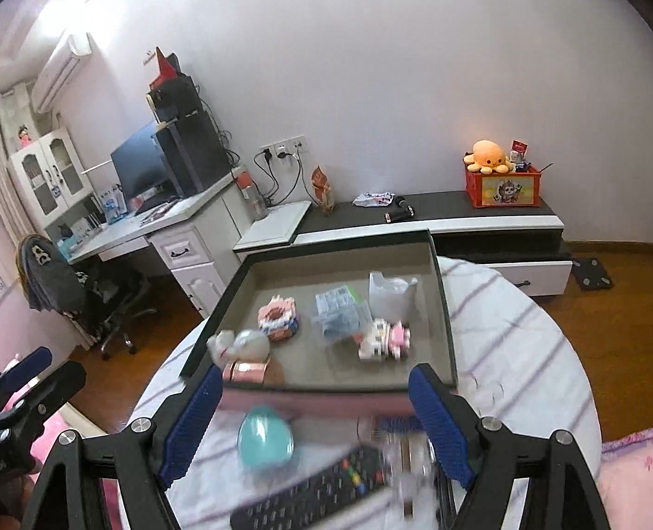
What depth would a depth sensor at the camera report for the spot at pixel (310, 358)? 31.7cm
How far back from the lens is the spot at pixel (141, 106)? 128.1cm
Need to know if the spot at pixel (362, 378) is further from the camera than the spot at pixel (413, 518). Yes or no? Yes
Can you tell me which is farther away, the spot at pixel (244, 193) or the spot at pixel (435, 300)? The spot at pixel (244, 193)
Does the spot at pixel (455, 254) fall at a range of less than 44cm from the camera? Yes or no? No
